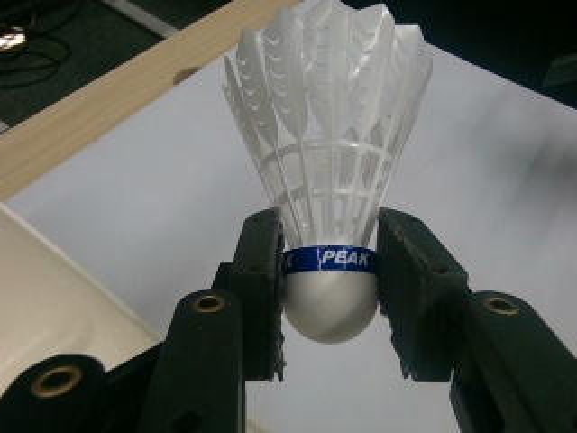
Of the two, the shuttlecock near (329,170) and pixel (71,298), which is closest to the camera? Closer: the shuttlecock near (329,170)
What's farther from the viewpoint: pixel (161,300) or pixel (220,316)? Pixel (161,300) is deeper.
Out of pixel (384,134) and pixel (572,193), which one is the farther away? Pixel (572,193) is further.
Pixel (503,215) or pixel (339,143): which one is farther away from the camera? Pixel (503,215) is farther.
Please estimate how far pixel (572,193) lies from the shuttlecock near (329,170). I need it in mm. The distance is about 427 millimeters.
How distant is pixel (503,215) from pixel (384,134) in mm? I get 347 millimeters.
